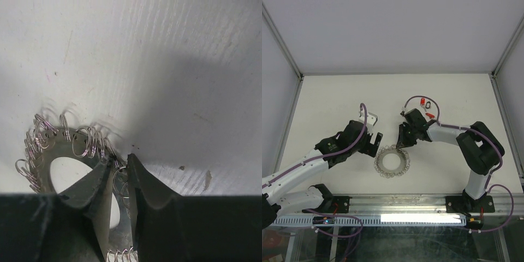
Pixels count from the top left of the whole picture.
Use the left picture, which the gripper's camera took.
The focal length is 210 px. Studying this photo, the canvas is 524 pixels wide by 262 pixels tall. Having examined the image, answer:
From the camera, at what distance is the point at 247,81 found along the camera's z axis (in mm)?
98

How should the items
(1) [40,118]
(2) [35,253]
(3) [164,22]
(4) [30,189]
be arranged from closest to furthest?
(2) [35,253], (3) [164,22], (1) [40,118], (4) [30,189]

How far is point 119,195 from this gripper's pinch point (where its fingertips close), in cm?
4.1

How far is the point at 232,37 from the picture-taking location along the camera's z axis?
9.4 cm

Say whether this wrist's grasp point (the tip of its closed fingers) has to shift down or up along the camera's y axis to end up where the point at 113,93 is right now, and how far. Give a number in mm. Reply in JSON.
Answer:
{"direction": "up", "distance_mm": 43}

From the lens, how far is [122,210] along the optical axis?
0.180 m

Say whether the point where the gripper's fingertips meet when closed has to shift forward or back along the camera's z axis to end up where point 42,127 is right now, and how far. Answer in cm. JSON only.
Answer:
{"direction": "forward", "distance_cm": 3.7}

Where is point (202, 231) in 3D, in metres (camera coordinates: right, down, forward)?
(0.010, 0.015, 0.031)

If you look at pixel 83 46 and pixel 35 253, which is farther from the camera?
pixel 83 46

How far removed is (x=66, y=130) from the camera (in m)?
0.171

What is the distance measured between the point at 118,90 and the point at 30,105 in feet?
0.313

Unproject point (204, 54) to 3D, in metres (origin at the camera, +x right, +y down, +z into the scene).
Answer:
(0.035, -0.036, 0.102)

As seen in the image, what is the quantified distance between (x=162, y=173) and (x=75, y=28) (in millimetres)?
109

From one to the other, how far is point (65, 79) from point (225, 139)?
11.2cm

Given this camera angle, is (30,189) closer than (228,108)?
No

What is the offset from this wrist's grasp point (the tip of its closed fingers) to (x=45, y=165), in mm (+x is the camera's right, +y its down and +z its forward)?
(-77, 15, 57)

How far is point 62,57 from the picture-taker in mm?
143

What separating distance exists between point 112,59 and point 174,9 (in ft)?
0.143

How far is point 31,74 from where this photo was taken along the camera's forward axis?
166mm

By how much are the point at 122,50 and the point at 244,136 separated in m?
0.080

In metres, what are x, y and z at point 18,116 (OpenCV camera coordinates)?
(-0.108, -0.014, 0.199)

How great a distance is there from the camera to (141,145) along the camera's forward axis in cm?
14.2

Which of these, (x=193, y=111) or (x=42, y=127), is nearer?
(x=193, y=111)

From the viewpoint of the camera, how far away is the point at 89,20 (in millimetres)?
123

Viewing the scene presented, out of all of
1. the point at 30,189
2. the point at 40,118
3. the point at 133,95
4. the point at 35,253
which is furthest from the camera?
the point at 30,189

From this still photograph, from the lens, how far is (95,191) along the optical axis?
0.265 feet

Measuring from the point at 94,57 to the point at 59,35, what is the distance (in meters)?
0.030
